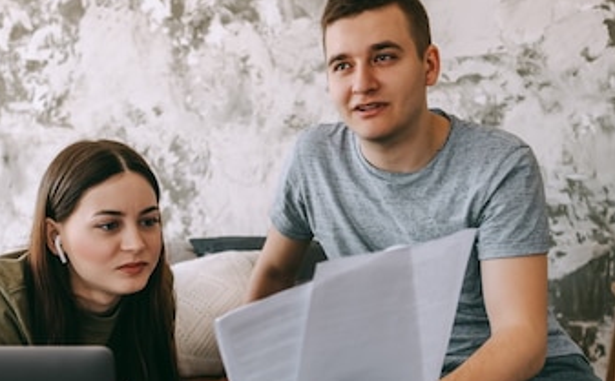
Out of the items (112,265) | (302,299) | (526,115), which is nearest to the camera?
(302,299)

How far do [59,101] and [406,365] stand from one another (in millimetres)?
1996

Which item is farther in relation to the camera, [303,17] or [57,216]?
[303,17]

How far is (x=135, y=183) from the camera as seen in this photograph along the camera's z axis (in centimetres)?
130

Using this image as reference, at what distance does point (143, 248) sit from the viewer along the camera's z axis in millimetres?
1263

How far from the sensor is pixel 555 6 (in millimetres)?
2170

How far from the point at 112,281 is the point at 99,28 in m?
1.43

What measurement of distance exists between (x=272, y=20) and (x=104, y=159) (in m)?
1.16

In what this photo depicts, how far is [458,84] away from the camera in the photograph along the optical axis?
7.29 ft

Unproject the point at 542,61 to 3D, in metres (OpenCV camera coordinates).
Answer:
(0.60, -0.33, 2.18)

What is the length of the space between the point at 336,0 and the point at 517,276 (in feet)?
1.86

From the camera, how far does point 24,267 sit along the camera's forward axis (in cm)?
129

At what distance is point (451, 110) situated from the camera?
2233 mm

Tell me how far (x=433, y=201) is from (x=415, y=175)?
6 cm

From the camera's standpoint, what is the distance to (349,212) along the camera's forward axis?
150 cm

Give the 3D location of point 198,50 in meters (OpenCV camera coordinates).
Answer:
(-0.32, -0.41, 2.42)

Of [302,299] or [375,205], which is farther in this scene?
[375,205]

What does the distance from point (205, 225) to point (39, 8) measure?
2.81 feet

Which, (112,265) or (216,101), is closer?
(112,265)

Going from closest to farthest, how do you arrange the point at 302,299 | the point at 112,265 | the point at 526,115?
the point at 302,299 → the point at 112,265 → the point at 526,115

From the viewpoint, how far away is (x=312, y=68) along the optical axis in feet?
7.64

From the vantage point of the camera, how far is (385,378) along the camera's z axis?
0.80 metres

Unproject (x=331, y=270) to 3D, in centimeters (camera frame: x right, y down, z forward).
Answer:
(2, 7, 73)
